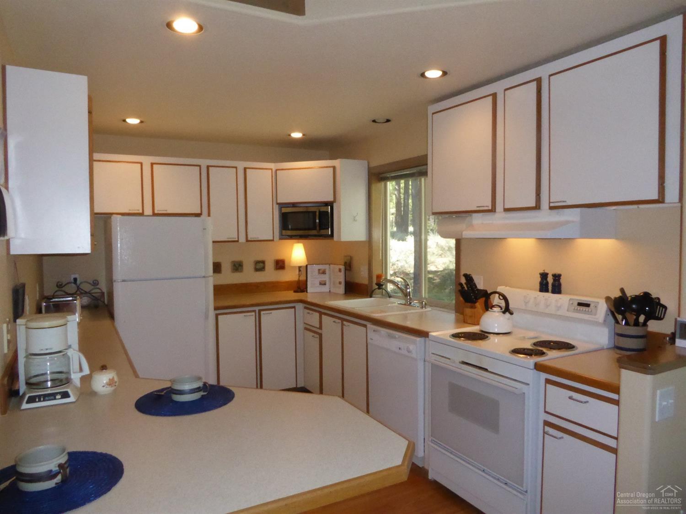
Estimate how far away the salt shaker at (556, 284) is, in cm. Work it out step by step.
Edge pixels: (556, 272), (556, 294)
Physical size ~ 12.5 cm
Apparent size = 294 - 272 = 22 px
Focal length ~ 480 px
Depth = focal length * physical size / apparent size = 480 * 12.5 / 22 = 272.7 cm
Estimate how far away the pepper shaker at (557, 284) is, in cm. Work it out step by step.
Edge pixels: (556, 272), (556, 294)
Physical size ~ 12.5 cm
Apparent size = 294 - 272 = 22 px
Depth = focal length * physical size / apparent size = 480 * 12.5 / 22 = 272.7 cm
